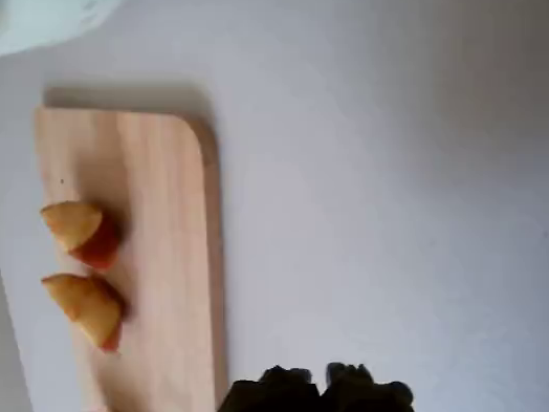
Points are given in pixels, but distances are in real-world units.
The direct distance between point <77, 62> and point <245, 5> works out to 11.2 cm.
The distance between the lens and point <375, 90> is 10.8 cm.
In terms of distance to the camera, between point <245, 5> and point <513, 284> the larger belongs to point <245, 5>.
Depth comparison of point <77, 62> and point <478, 402>: the farther is point <77, 62>.
